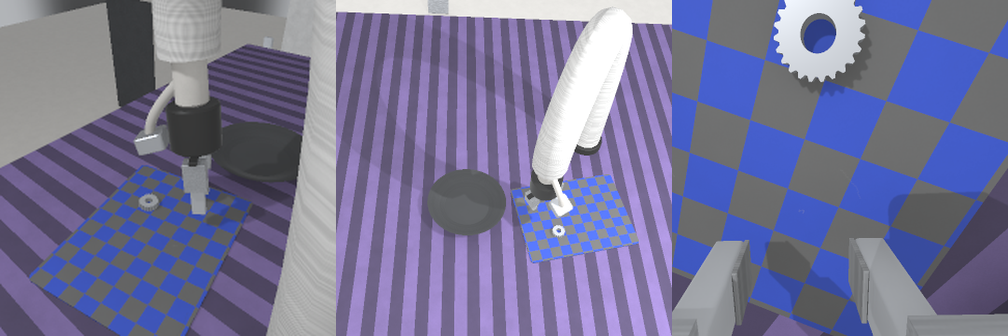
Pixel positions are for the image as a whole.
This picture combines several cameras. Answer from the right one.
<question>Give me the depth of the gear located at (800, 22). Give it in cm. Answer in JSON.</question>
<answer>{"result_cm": 8.0}</answer>
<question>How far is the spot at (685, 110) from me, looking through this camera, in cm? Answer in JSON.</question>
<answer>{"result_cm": 9.7}</answer>
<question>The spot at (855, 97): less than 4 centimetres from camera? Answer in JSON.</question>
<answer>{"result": false}</answer>
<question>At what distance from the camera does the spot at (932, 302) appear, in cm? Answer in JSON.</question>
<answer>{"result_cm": 13.5}</answer>
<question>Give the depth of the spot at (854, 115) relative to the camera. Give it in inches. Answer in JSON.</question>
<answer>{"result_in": 3.9}</answer>
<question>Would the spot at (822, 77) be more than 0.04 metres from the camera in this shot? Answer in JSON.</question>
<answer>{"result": true}</answer>
